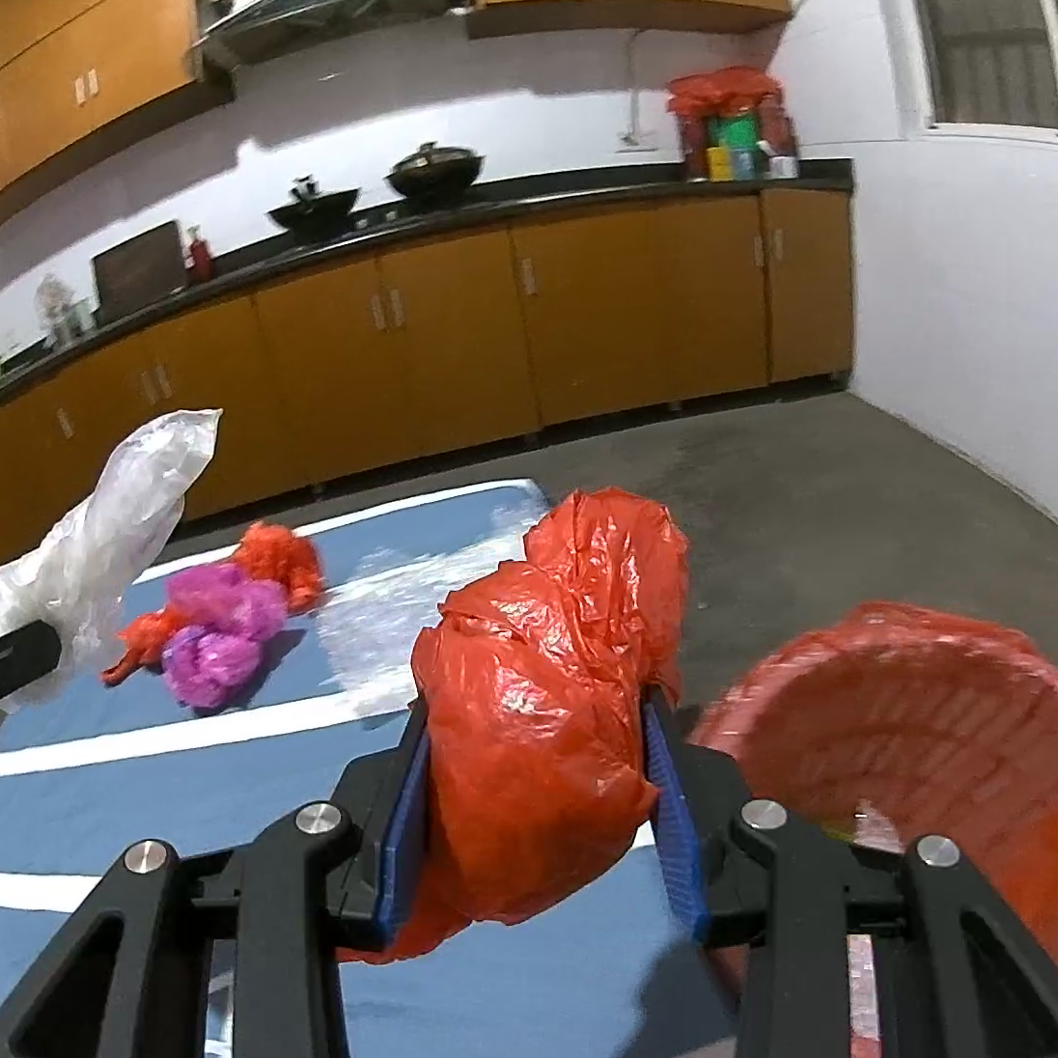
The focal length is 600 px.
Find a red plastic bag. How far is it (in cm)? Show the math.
Location: (535, 666)
Edges: (429, 717), (641, 738)
Apparent size = √((641 − 429)² + (738 − 717)²) = 213 px
Physical size ≈ 3.8 cm
Distance = focal length × physical size / apparent size = 600 × 3.8 / 213 = 10.7 cm
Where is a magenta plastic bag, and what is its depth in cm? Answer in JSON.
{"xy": [208, 666], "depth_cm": 35.4}
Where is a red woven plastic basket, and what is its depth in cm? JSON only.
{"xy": [937, 722], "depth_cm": 32.4}
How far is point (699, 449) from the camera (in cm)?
168.7
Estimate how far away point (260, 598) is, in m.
0.386
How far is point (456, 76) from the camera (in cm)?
158.2
